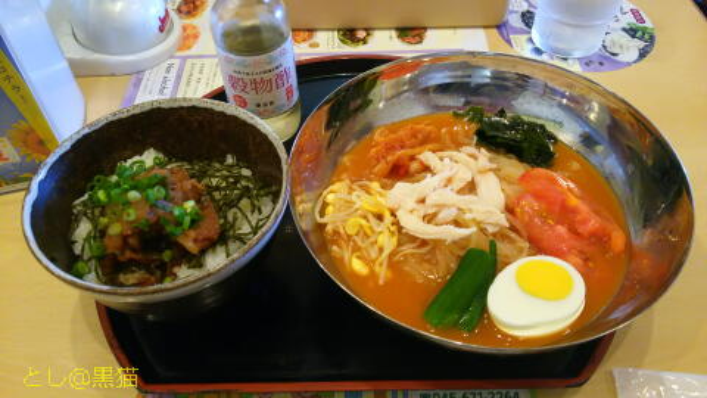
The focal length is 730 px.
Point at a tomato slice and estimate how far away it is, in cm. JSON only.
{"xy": [563, 218], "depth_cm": 42.6}
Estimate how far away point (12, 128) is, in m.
0.447
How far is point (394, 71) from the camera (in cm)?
48.0
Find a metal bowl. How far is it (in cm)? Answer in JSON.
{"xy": [532, 98], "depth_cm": 48.7}
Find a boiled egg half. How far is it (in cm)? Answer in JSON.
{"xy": [536, 297], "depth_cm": 37.8}
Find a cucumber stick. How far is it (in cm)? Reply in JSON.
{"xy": [479, 298], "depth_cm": 38.5}
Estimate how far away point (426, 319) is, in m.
0.381
